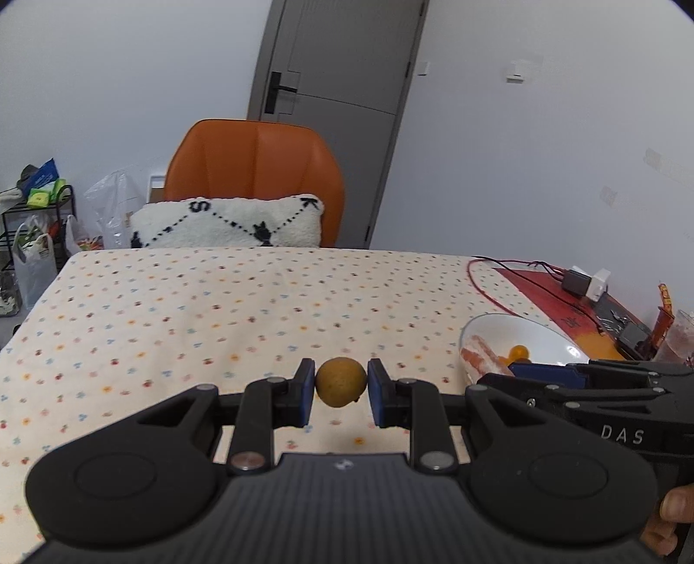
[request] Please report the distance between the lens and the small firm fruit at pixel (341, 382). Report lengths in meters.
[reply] 0.14 m
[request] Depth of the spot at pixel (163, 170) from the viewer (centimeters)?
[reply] 147 cm
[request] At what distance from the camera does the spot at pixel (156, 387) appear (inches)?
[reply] 8 in
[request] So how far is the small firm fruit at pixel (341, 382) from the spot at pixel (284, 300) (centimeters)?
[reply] 23 cm
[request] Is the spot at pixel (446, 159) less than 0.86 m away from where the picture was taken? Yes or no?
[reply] no
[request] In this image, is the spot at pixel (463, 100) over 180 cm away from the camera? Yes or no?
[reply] no
